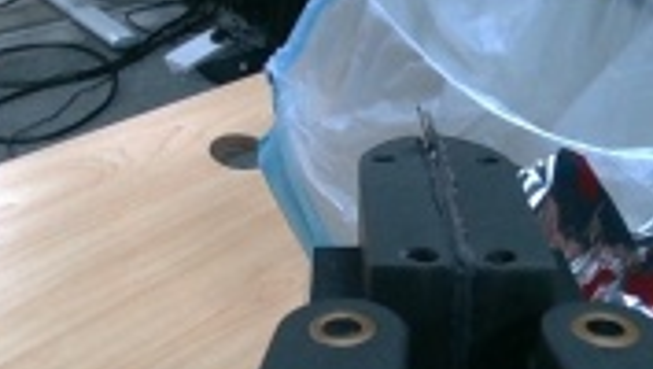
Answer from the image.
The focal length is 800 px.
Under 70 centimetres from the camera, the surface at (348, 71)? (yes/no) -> Yes
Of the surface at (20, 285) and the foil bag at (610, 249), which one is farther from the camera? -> The surface at (20, 285)
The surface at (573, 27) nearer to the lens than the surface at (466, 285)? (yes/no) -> No
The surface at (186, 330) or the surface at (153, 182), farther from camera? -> The surface at (153, 182)
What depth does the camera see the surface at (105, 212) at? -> 56.1 centimetres
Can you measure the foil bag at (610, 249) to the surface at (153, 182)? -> 47.6 centimetres
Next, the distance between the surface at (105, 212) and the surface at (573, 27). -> 33.2 centimetres
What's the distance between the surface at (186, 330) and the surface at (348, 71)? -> 22.6 centimetres
